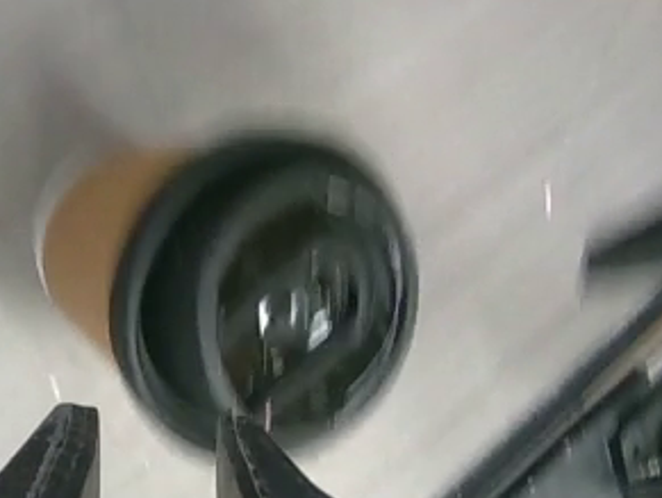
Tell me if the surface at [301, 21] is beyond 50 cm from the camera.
no
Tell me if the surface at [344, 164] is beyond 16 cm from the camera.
yes
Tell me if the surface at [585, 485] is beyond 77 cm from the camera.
no
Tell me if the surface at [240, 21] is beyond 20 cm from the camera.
yes
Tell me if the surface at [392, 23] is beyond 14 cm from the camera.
yes
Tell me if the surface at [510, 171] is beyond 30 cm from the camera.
yes
